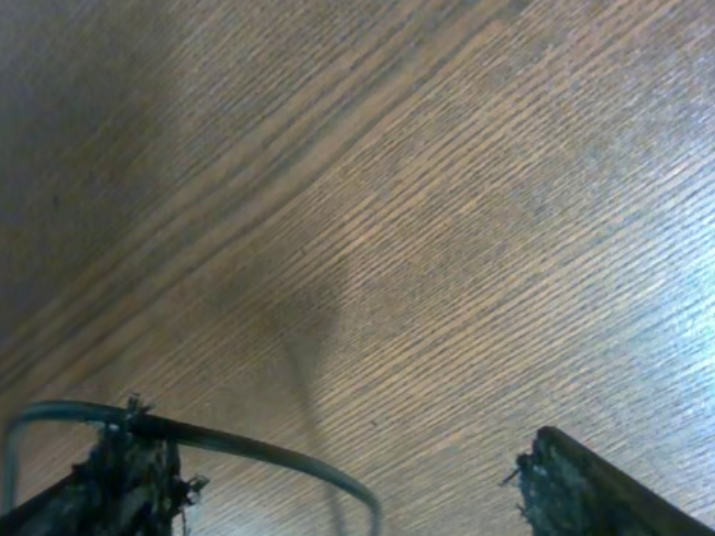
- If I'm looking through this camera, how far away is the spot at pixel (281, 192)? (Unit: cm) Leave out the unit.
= 18.0
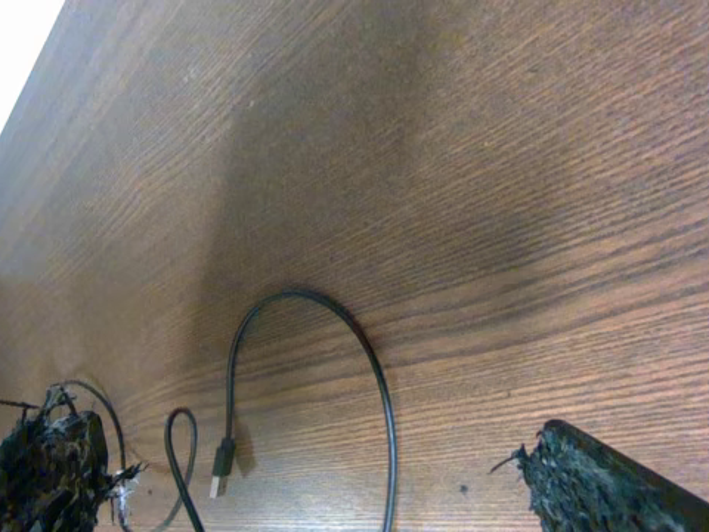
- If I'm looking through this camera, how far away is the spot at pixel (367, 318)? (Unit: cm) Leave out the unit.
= 23.5
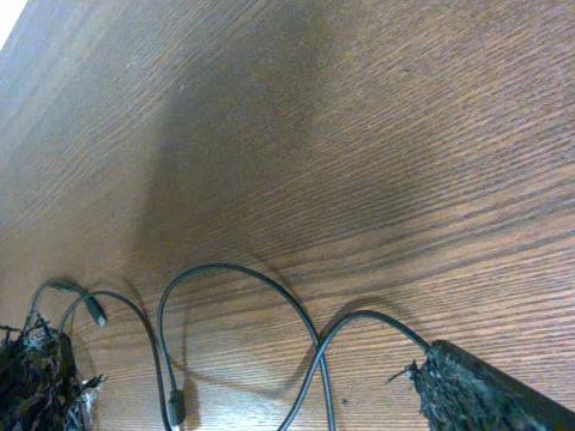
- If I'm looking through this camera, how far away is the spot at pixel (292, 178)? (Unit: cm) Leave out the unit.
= 22.6
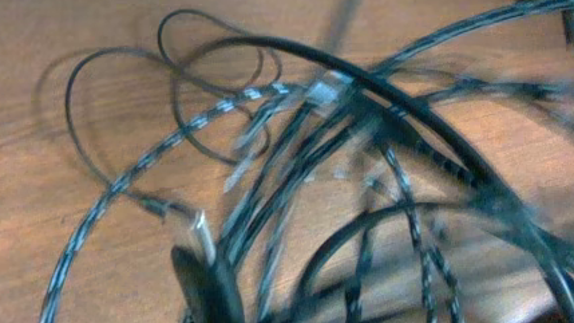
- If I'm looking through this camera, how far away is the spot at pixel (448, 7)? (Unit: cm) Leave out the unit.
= 61.6
